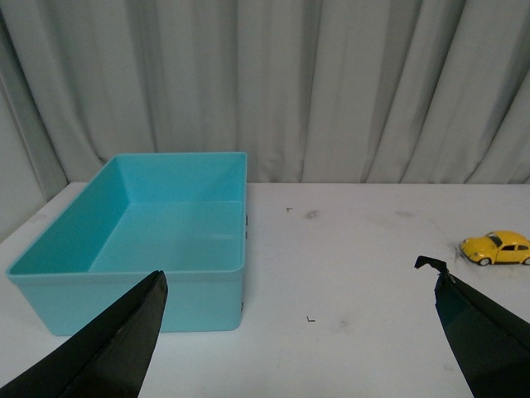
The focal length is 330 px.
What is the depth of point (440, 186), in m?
0.714
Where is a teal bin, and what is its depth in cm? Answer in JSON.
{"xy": [133, 209], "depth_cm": 60.5}
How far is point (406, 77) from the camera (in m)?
0.577
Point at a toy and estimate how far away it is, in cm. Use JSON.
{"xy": [499, 246], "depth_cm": 46.5}
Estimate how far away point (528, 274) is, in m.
0.481
